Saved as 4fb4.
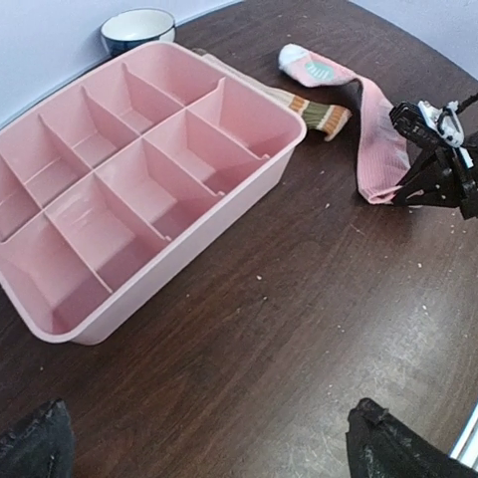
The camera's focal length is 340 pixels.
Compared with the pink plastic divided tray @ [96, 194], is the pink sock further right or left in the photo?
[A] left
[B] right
[B]
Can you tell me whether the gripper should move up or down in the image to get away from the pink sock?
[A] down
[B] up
[A]
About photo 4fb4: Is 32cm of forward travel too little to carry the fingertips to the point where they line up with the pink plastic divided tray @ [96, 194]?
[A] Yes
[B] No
[B]
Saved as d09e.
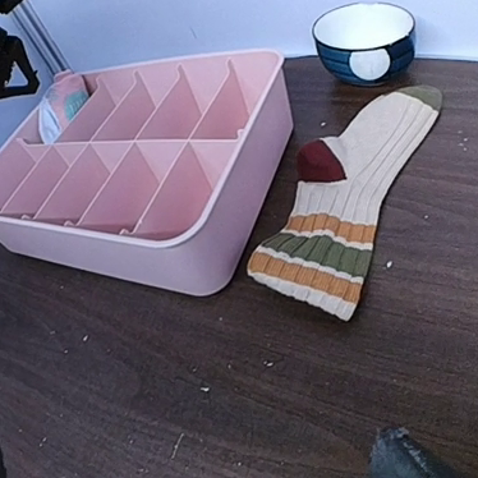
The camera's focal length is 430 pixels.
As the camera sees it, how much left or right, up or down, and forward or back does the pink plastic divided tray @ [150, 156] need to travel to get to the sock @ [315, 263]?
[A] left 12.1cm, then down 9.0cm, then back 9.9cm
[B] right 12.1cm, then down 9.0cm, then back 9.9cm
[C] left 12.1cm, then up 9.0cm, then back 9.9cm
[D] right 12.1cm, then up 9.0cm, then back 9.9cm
[B]
